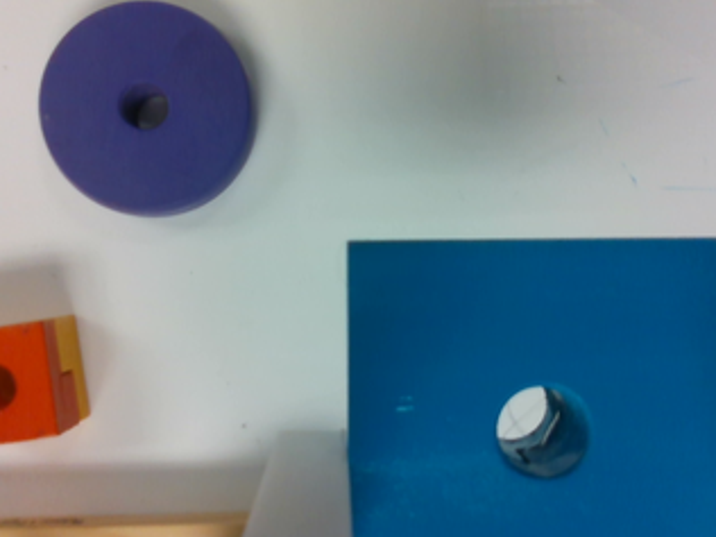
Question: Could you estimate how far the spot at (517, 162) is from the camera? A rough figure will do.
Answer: Roughly 27 centimetres.

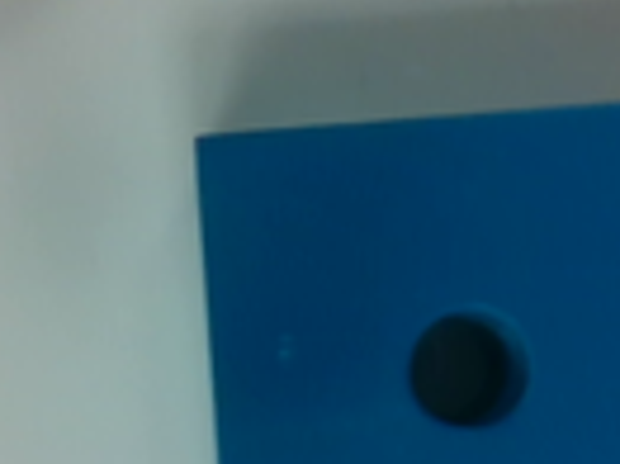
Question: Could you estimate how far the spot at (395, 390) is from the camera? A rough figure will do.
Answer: Roughly 19 centimetres.

